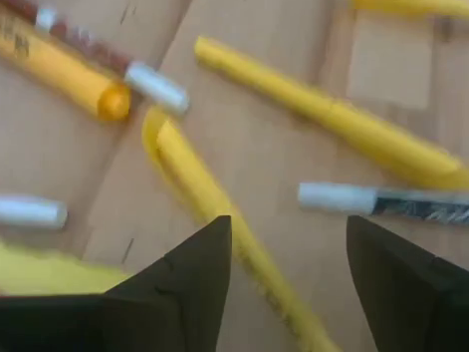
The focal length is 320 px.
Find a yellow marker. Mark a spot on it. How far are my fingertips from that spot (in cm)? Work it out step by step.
Where the fingertips would meet: at (292, 229), depth ~ 10.9 cm
Yellow marker: at (421, 163), depth ~ 12.9 cm
Ahead = object depth - fingertip depth = 12.9 - 10.9 = 2.0 cm
Right of the fingertips ~ 5.4 cm
Down from the fingertips ~ -2.3 cm
Straight-line distance = sqrt(ahead**2 + right**2 + down**2) = sqrt(2.0**2 + 5.4**2 + (-2.3)**2) = 6.2 cm
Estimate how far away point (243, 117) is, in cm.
14.9
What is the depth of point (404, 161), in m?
0.132
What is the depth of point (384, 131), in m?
0.135
